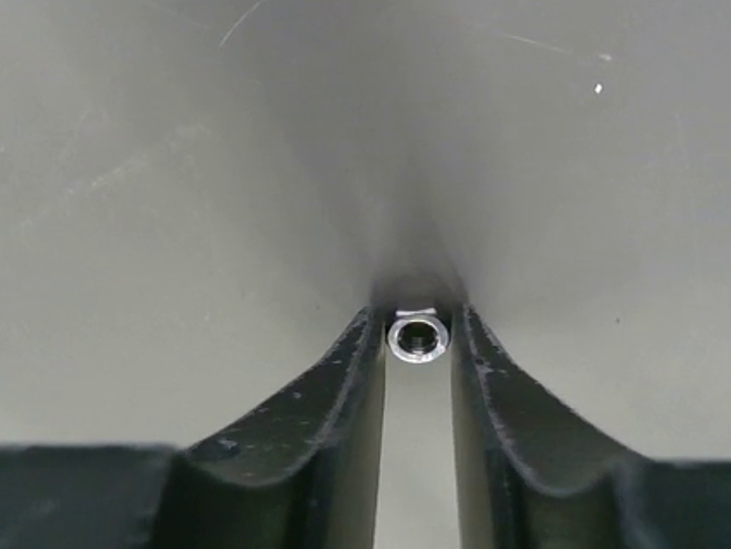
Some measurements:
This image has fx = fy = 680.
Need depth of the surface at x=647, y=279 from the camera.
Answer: Around 13.8 centimeters.
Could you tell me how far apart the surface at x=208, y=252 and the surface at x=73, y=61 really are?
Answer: About 4.4 centimeters, straight-line.
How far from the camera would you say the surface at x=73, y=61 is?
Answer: 12.5 centimeters from the camera.
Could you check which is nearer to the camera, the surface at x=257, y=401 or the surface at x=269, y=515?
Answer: It looks like the surface at x=269, y=515 is nearer.
